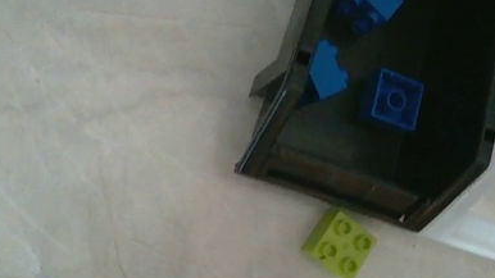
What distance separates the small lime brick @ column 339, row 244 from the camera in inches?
About 11.8 in.
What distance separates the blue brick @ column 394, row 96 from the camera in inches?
About 12.7 in.
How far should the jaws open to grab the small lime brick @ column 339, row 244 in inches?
I'd estimate 1.4 in.
